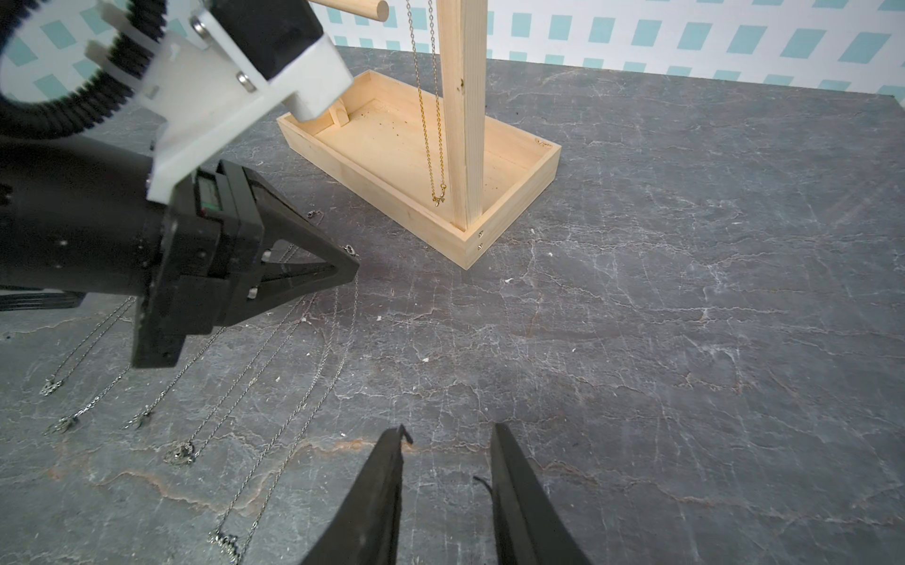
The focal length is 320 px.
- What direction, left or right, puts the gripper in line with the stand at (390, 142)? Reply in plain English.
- To line up with the stand at (390, 142), the gripper must shift left.
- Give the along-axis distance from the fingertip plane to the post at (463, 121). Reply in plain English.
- To be level with the post at (463, 121), the gripper must still advance 16.2 cm.
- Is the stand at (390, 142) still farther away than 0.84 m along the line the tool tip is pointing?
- nope
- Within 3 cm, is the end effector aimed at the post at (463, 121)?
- nope
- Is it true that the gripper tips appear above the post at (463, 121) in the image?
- Nope.
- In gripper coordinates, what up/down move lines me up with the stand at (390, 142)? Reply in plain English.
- For the arm to point straight at the stand at (390, 142), its up/down shift in the tool frame is 4.7 cm up.
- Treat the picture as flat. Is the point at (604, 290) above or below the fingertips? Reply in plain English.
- In the picture, the point at (604, 290) is above the fingertips.
